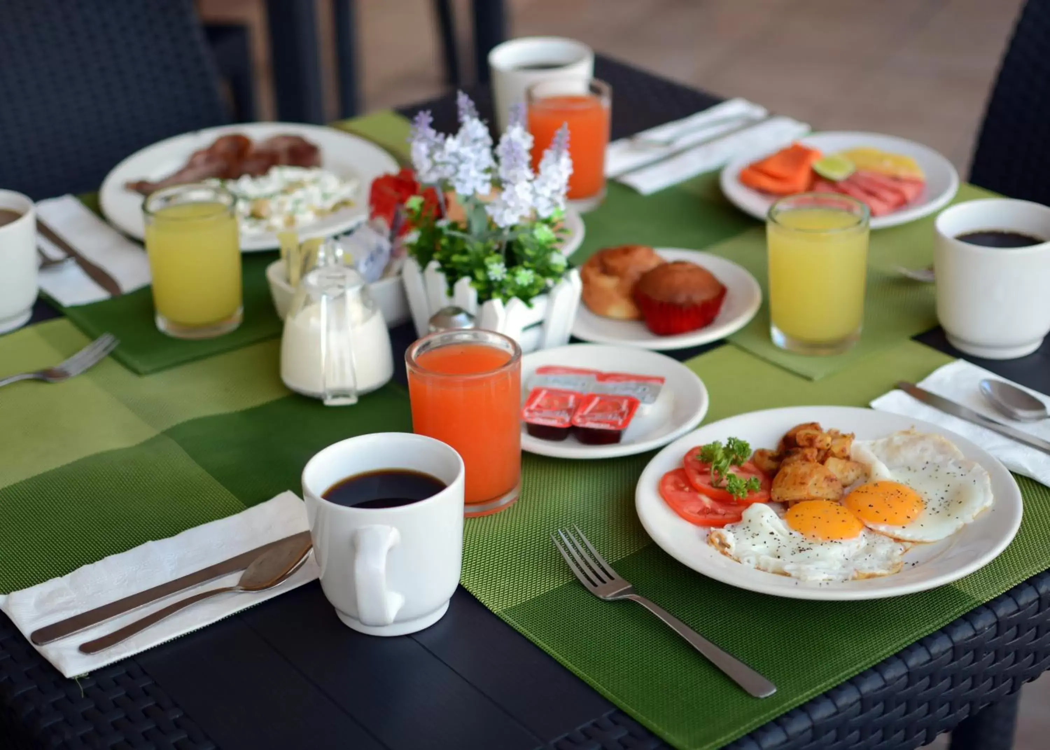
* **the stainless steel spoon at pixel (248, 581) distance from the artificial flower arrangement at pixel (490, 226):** 0.32 meters
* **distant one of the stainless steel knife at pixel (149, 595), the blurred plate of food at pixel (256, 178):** the blurred plate of food
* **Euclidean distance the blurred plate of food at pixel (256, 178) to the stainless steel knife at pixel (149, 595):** 0.56 meters
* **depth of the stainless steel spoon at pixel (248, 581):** 1.08 meters
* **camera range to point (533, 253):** 1.26 meters
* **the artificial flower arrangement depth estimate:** 1.27 meters
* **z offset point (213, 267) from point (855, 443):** 0.18 meters
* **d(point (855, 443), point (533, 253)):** 0.25 meters
